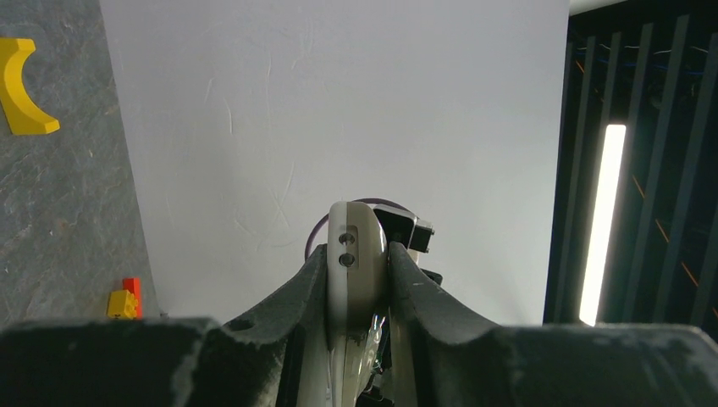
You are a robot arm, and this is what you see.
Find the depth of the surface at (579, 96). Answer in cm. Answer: 242.1 centimeters
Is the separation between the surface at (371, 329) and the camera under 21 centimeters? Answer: yes
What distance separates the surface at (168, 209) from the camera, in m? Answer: 0.663 meters
